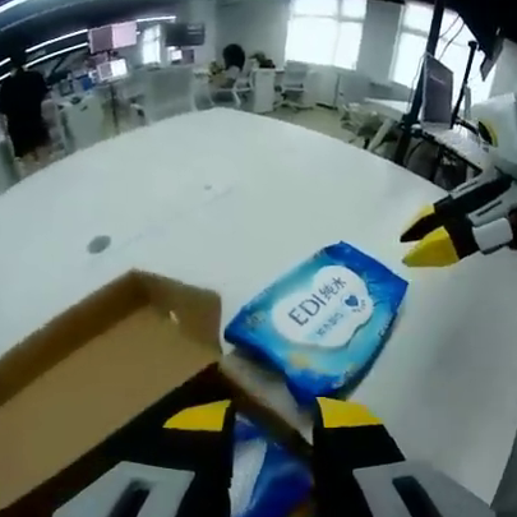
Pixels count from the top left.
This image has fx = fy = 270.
Find the distance between the brown cardboard shoe box at pixel x=67, y=437 and the camera. Reply in plain English.
From where the picture was taken, the brown cardboard shoe box at pixel x=67, y=437 is about 11.1 cm away.
Find the distance between the blue packet at pixel x=319, y=323 and the camera. Reply in plain English.
From where the picture was taken, the blue packet at pixel x=319, y=323 is about 23.3 cm away.
Ignore everything else; how wide is the blue packet at pixel x=319, y=323? Reply in plain English.
The width across the blue packet at pixel x=319, y=323 works out to 11.7 cm.
